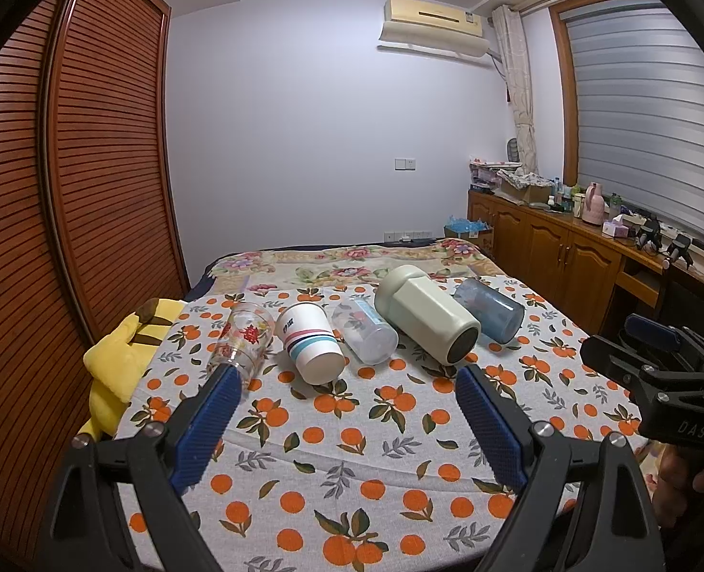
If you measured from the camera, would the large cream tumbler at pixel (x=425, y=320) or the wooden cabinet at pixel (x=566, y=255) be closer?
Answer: The large cream tumbler is in front.
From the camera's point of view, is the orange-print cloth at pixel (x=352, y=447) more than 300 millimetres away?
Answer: no
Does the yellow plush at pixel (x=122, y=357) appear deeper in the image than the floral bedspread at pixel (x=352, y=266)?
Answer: no
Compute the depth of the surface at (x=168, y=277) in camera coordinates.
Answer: Close to 109.9 centimetres.
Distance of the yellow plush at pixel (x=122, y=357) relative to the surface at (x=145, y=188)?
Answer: My estimate is 80.0 centimetres.
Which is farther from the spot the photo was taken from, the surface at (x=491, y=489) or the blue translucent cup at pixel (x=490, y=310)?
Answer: It would be the blue translucent cup at pixel (x=490, y=310).
